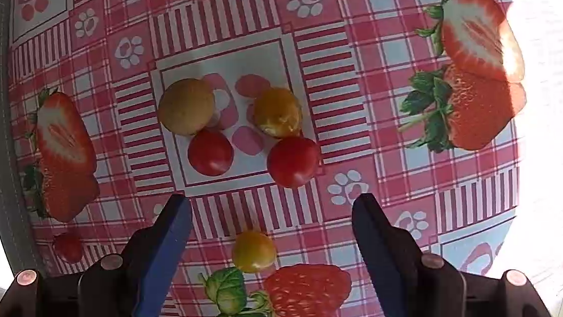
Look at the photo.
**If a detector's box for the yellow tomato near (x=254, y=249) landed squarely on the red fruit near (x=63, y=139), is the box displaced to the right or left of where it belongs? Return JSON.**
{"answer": "left"}

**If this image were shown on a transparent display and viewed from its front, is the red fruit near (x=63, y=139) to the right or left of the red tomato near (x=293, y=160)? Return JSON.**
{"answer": "left"}

